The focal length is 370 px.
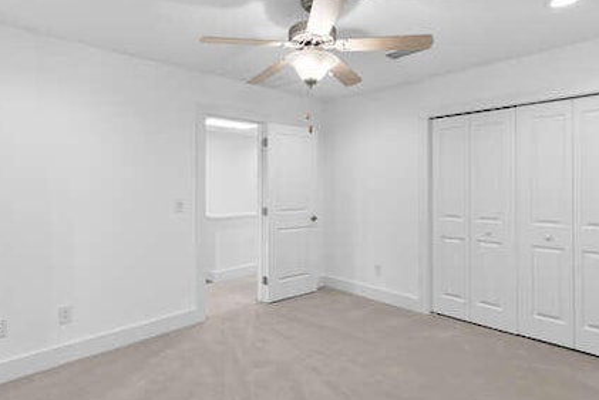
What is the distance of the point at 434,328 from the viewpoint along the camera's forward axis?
3.67 m

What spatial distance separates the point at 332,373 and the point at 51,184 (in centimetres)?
248

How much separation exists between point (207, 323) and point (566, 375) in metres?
2.89

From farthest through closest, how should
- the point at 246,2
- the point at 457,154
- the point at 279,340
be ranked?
the point at 457,154 > the point at 279,340 > the point at 246,2

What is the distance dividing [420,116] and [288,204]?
176 centimetres

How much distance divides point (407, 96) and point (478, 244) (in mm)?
1697

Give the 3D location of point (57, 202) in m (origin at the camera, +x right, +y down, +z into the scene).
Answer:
(-1.84, 0.02, 2.70)

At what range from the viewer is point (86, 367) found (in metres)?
2.69

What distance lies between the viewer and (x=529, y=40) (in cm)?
300

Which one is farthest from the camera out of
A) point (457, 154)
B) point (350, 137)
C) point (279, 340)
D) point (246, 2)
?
point (350, 137)

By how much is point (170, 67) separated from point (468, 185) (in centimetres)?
309

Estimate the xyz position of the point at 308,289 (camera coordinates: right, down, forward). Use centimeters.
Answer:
(8, 111, 474)

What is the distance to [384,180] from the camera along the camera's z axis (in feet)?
14.4

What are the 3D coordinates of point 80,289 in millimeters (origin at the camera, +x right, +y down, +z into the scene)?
(-1729, 699, 2837)

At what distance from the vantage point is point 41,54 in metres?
2.58

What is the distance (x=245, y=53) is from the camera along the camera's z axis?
10.1 ft

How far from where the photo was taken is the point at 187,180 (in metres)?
3.52

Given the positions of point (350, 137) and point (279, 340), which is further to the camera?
point (350, 137)

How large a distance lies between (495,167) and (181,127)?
9.76ft

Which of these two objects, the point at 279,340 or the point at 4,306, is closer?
the point at 4,306

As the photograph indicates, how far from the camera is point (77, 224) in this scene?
2.82 metres

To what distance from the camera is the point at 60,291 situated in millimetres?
2731

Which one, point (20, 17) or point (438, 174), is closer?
point (20, 17)
